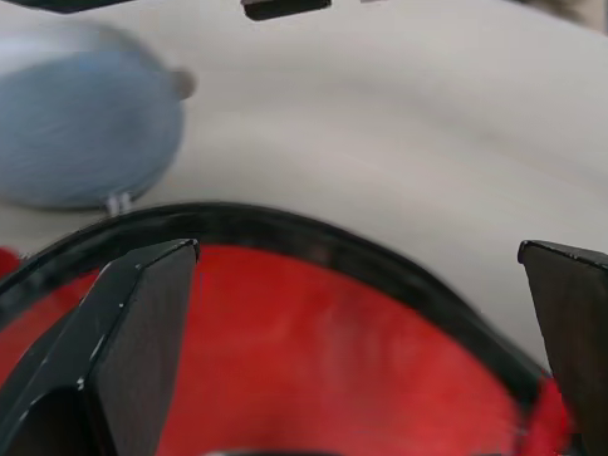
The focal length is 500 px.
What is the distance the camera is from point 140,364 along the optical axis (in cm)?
7.2

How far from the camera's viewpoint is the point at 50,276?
183mm

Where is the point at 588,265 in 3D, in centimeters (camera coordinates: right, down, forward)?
(4.6, 0.6, 7.9)

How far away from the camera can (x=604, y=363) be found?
7.5 centimetres

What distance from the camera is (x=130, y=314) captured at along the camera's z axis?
0.227 feet

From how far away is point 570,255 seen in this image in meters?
0.085

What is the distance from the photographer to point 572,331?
0.276 feet

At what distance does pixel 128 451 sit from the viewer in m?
0.068

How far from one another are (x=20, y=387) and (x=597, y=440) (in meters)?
0.082

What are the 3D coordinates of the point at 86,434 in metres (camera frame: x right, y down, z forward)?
(-0.026, 0.025, 0.061)

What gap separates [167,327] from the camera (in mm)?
86

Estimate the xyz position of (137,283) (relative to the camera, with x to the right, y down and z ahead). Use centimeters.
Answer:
(-2.5, 0.8, 7.5)

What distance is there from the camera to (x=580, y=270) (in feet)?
0.266
